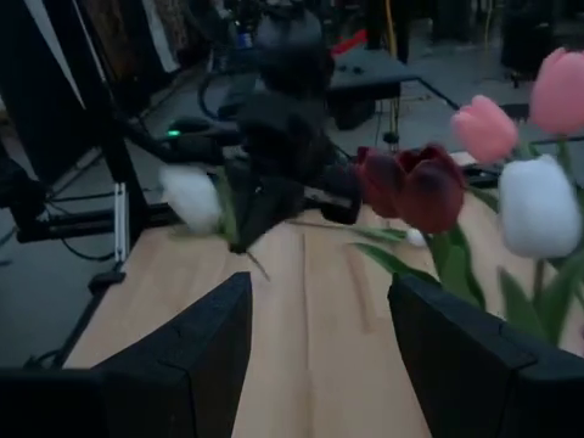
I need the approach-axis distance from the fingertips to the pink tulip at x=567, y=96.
13.2 centimeters along the approach axis.
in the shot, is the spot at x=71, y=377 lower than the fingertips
Yes.
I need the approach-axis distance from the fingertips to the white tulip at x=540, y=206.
6.6 centimeters along the approach axis.
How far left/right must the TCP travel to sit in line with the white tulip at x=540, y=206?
About 9.8 centimeters right, I think.
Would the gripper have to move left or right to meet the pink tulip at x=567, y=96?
Hmm, right.
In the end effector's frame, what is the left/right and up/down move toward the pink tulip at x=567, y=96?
You'd move 14.3 centimeters right and 4.4 centimeters up.
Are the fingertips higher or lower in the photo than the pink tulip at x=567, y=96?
In the photo, the fingertips appear lower than the pink tulip at x=567, y=96.
